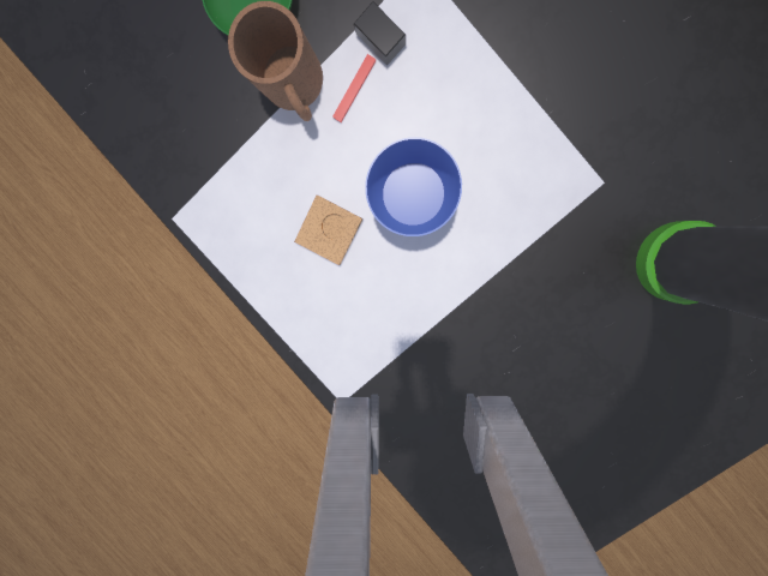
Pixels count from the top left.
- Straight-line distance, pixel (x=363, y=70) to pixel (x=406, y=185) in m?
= 0.133
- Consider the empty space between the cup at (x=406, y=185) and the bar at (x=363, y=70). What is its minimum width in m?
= 0.075
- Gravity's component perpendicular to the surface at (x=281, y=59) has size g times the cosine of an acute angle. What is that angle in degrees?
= 0
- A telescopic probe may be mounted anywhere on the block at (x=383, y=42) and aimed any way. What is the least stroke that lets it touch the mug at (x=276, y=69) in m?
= 0.049
